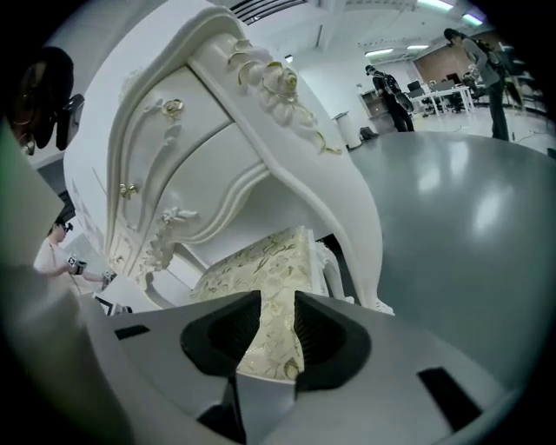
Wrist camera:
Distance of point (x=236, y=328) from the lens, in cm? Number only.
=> 7.1
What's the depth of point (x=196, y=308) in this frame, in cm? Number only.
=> 5.9
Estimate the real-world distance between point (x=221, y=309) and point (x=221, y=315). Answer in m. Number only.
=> 0.004
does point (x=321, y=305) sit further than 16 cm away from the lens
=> no
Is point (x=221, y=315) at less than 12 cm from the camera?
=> yes
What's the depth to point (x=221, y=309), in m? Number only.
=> 0.063
